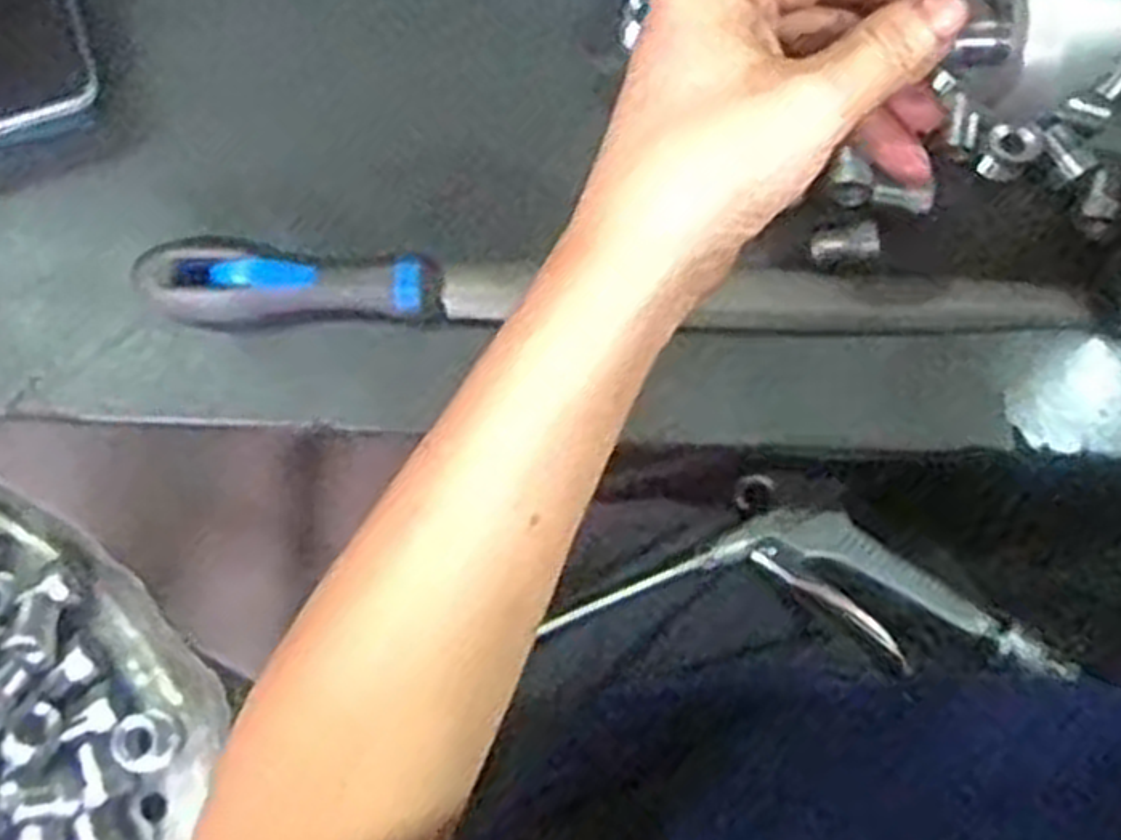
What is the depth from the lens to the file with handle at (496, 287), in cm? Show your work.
Opposite edges: (143, 287), (1082, 299)
True span across the view ≈ 35.9 cm
Span in the image = √((1082 - 143)² + (299 - 287)²) = 939 px
Focal length ≈ 1250 px
Depth = focal length · true span / span in the image = 1250 · 35.9 / 939 = 47.8 cm
